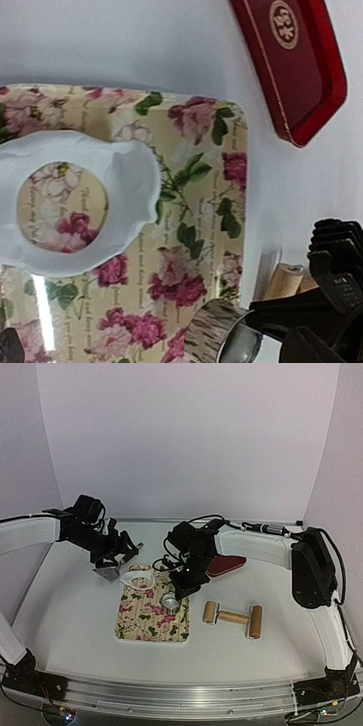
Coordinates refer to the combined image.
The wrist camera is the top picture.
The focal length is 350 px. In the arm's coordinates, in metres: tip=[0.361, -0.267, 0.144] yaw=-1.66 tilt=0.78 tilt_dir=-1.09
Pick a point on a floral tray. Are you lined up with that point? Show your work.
Floral tray: at (188, 238)
Spot straight below the gripper: (25, 255)
Gap right in the picture ≈ 0.137 m
Gap up in the picture ≈ -0.014 m (measured in the arm's xy plane; from this camera angle, the point appears above the landing spot)
Picture right, in the arm's axes = (cos(yaw), sin(yaw)) = (cos(-1.66), sin(-1.66)) = (-0.089, -0.996)
Picture up, in the arm's axes = (-sin(yaw), cos(yaw)) = (0.996, -0.089)
Move = gap right × picture right + gap up × picture up = 0.137 × (-0.089, -0.996) + (-0.014) × (0.996, -0.089) = (-0.026, -0.135) m
New position = tip + move = (0.361, -0.267) + (-0.026, -0.135) = (0.335, -0.402) m
Length of the move = √((-0.026)² + (-0.135)²) = 0.137 m
Lined up (within 0.02 m)? 0.137 ≥ 0.02, so no
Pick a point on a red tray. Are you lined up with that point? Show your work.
Red tray: at (282, 30)
Spot straight below the gripper: (25, 255)
Gap right in the picture ≈ 0.268 m
Gap up in the picture ≈ 0.187 m
Picture right, in the arm's axes = (cos(yaw), sin(yaw)) = (cos(-1.66), sin(-1.66)) = (-0.089, -0.996)
Picture up, in the arm's axes = (-sin(yaw), cos(yaw)) = (0.996, -0.089)
Move = gap right × picture right + gap up × picture up = 0.268 × (-0.089, -0.996) + 0.187 × (0.996, -0.089) = (0.162, -0.284) m
New position = tip + move = (0.361, -0.267) + (0.162, -0.284) = (0.523, -0.551) m
Length of the move = √(0.162² + (-0.284)²) = 0.327 m
Lined up (within 0.02 m)? 0.327 ≥ 0.02, so no
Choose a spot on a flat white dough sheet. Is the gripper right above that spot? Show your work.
Flat white dough sheet: at (136, 191)
Spot straight below the gripper: (25, 255)
Gap right in the picture ≈ 0.072 m
Gap up in the picture ≈ 0.030 m
Picture right, in the arm's axes = (cos(yaw), sin(yaw)) = (cos(-1.66), sin(-1.66)) = (-0.089, -0.996)
Picture up, in the arm's axes = (-sin(yaw), cos(yaw)) = (0.996, -0.089)
Move = gap right × picture right + gap up × picture up = 0.072 × (-0.089, -0.996) + 0.030 × (0.996, -0.089) = (0.023, -0.074) m
New position = tip + move = (0.361, -0.267) + (0.023, -0.074) = (0.384, -0.341) m
Length of the move = √(0.023² + (-0.074)²) = 0.077 m
Lined up (within 0.02 m)? 0.077 ≥ 0.02, so no
